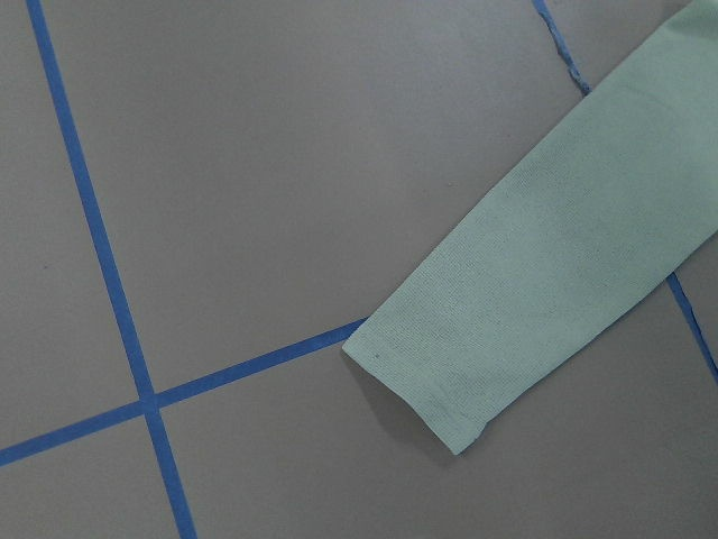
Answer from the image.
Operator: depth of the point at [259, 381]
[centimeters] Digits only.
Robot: 36.0
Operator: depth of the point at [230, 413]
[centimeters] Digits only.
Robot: 35.4
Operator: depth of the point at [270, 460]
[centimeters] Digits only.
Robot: 35.1
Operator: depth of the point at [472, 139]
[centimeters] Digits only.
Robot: 41.8
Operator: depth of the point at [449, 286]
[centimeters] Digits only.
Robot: 38.6
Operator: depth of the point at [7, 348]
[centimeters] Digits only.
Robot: 34.6
